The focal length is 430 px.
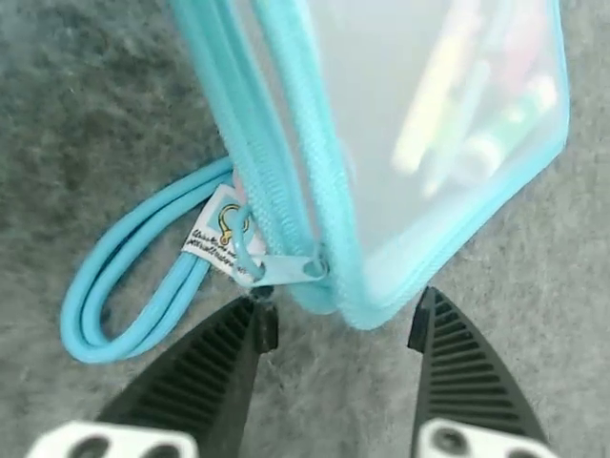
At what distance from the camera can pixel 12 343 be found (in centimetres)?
13.6

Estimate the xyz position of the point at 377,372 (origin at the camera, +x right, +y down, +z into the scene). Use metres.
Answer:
(0.030, 0.068, 0.206)

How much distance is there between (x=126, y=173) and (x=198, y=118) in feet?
0.107

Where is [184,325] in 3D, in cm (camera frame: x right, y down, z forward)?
(-4.9, 3.6, 16.2)

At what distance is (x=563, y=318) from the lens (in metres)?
0.275

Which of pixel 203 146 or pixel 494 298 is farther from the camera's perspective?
pixel 494 298

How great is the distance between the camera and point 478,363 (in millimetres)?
97

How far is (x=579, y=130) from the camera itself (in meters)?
0.273

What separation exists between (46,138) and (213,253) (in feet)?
0.214

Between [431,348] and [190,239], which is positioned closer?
[431,348]

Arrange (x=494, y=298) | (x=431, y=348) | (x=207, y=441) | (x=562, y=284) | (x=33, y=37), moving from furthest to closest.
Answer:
(x=562, y=284) → (x=494, y=298) → (x=33, y=37) → (x=431, y=348) → (x=207, y=441)

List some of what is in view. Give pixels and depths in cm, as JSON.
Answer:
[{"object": "small white label", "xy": [212, 238], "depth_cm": 16.0}]

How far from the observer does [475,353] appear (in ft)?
0.328

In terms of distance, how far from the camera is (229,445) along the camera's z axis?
88 mm

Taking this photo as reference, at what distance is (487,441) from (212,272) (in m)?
0.116

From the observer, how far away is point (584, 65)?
0.274 meters

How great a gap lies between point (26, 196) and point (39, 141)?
1.8cm

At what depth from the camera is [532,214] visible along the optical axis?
0.838ft
